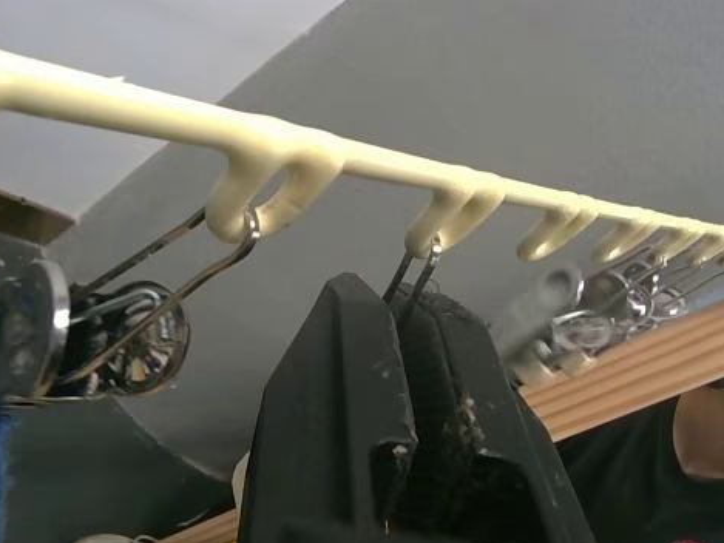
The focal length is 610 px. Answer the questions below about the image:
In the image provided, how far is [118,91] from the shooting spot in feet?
0.226

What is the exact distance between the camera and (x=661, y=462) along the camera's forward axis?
0.765 meters

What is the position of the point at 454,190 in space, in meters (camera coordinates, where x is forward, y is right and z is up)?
(0.099, 0.015, 0.013)

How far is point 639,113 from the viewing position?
58.3cm

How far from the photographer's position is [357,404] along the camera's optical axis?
6.5 cm

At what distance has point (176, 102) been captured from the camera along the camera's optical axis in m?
0.074

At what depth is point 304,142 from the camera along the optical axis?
0.084m

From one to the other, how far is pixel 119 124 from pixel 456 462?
0.054m

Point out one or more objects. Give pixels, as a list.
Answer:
- clip (412, 273)

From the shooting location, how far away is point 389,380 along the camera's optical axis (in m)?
0.070

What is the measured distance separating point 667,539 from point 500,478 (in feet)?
2.717

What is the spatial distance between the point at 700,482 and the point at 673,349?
1.484 feet

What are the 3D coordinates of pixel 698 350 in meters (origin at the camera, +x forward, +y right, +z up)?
(0.381, 0.205, -0.048)

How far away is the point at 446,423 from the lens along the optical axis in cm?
6.9

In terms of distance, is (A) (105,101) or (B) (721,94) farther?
(B) (721,94)

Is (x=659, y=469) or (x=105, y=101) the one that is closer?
(x=105, y=101)

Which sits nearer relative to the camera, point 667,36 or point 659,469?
point 667,36

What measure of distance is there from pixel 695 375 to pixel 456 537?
1.207ft
